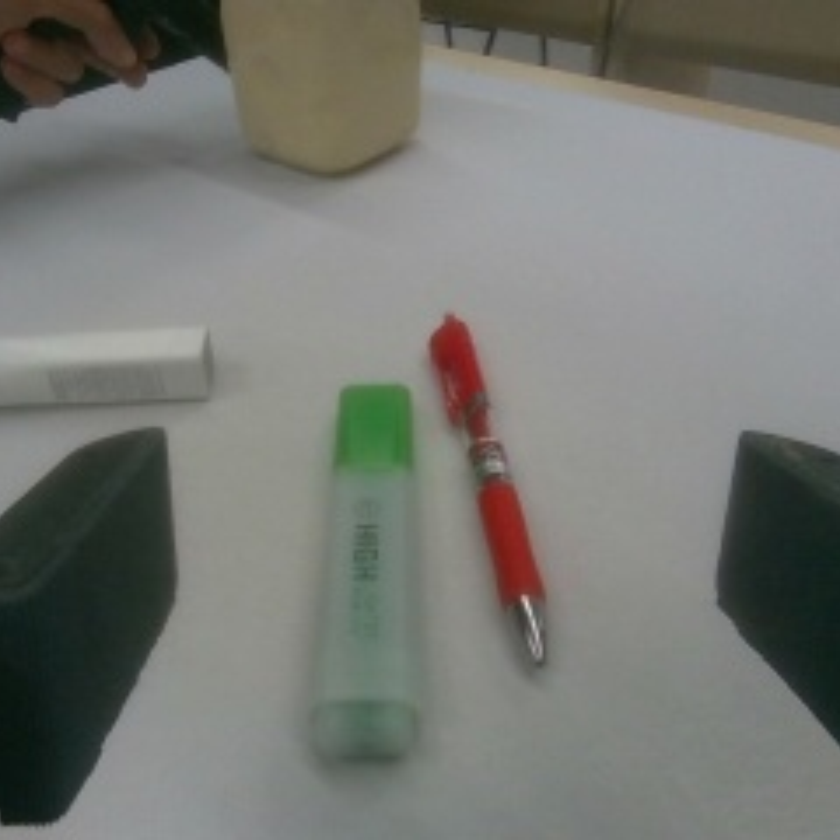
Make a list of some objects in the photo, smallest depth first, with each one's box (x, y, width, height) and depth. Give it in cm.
green highlighter: [312, 385, 108, 375]; 16.9 cm
red pen: [430, 315, 116, 350]; 26.6 cm
beige container: [220, 0, 200, 175]; 37.5 cm

